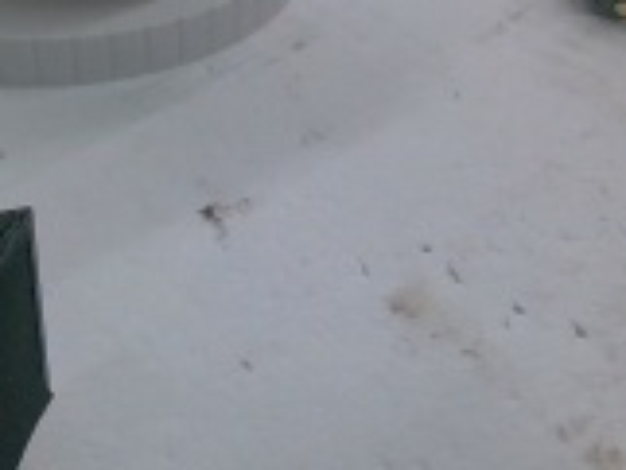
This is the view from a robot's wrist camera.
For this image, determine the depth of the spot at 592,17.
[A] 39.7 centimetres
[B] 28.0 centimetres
[B]
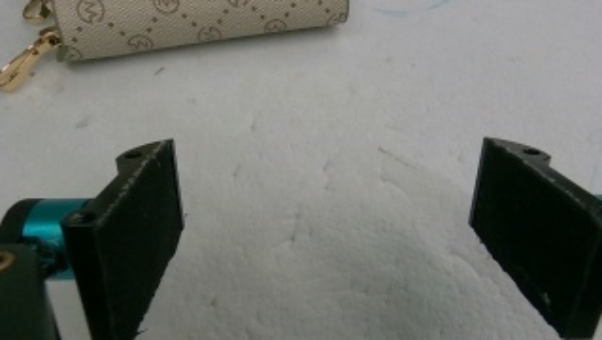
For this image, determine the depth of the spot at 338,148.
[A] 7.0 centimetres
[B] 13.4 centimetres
[B]
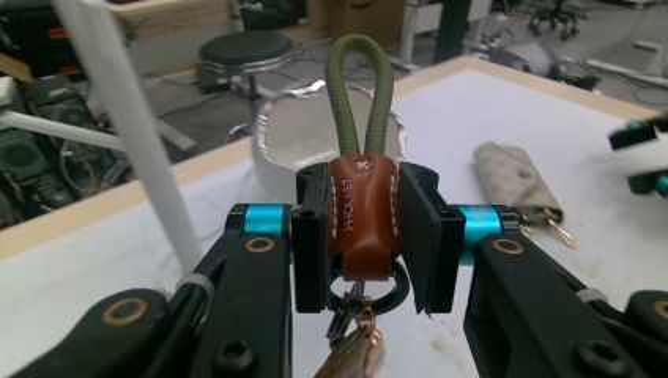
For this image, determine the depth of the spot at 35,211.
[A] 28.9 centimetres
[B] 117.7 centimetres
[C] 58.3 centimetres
[B]
